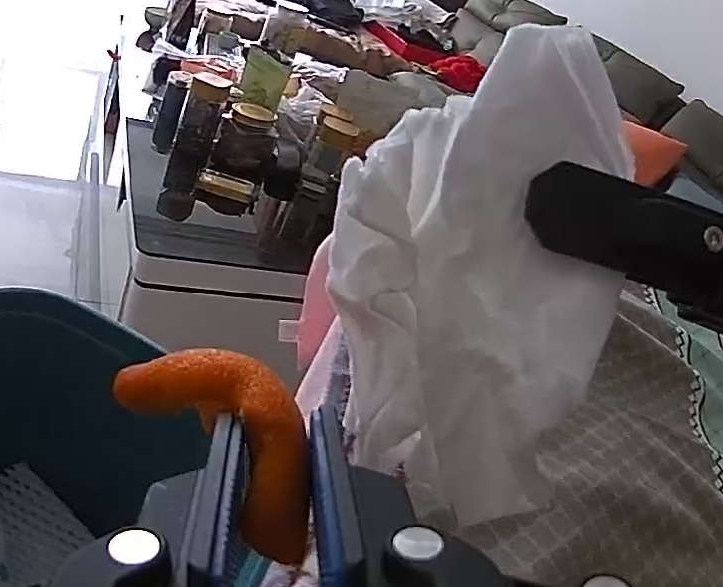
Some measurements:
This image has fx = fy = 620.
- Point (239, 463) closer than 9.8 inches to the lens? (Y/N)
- Y
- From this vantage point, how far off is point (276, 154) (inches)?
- 41.4 inches
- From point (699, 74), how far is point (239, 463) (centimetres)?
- 250.3 centimetres
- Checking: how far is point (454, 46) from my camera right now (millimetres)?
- 2718 millimetres
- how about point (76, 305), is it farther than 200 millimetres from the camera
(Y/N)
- Y
